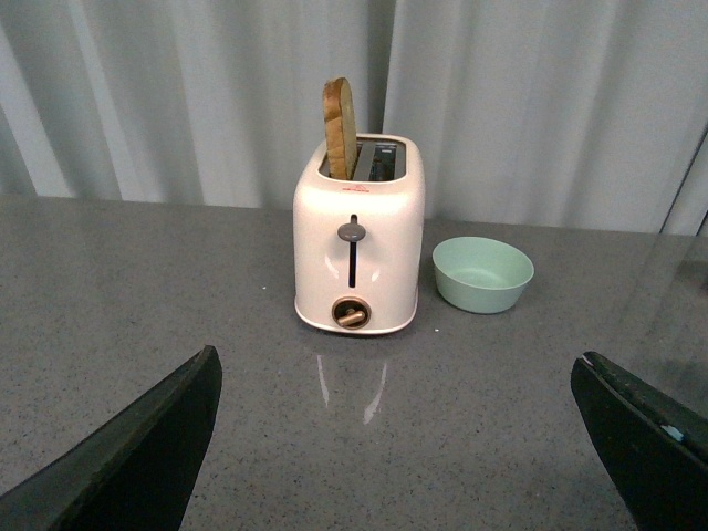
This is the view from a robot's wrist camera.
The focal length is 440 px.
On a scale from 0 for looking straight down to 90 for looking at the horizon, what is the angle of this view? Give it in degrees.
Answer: 60
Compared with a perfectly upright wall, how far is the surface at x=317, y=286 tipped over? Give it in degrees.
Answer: 1
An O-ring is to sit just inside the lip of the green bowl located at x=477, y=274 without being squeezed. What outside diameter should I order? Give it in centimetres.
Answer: 12.1
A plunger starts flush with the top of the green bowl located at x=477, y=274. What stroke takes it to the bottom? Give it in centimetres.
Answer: 4.2
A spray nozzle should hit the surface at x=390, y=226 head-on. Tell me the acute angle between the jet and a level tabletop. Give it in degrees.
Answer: 10
